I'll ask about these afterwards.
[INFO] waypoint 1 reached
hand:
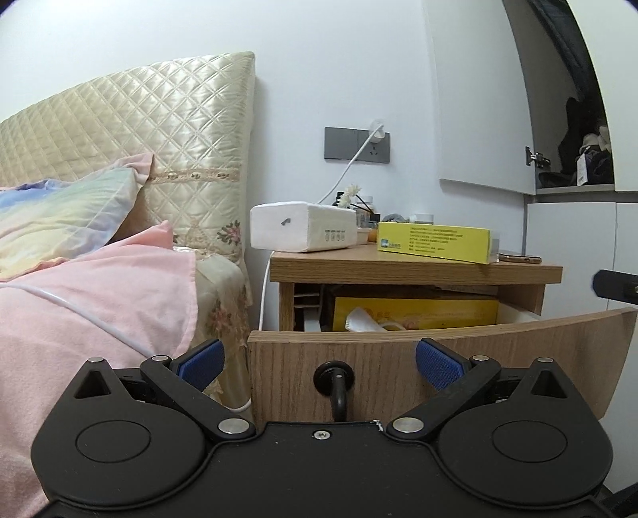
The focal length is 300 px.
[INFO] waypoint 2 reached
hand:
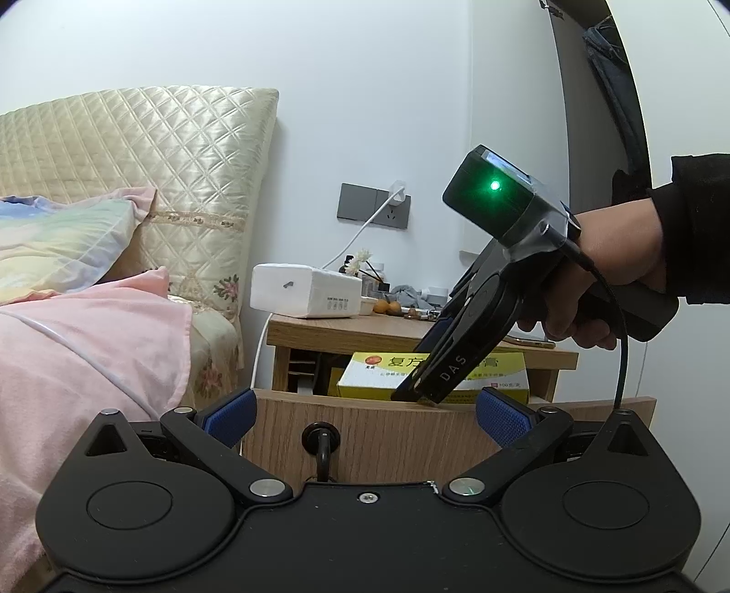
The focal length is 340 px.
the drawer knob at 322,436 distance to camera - 18.3cm
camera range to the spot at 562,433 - 7.5cm
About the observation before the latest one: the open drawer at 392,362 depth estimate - 15.8cm
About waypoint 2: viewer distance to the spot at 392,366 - 29.4cm
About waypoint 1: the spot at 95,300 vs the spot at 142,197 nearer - the spot at 95,300
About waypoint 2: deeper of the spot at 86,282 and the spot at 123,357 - the spot at 86,282
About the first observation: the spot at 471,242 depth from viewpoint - 30.8cm
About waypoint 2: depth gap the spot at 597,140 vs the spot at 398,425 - 66.7cm
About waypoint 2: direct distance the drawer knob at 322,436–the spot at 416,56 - 98.9cm
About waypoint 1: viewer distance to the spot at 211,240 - 58.4cm
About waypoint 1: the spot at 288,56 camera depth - 65.6cm
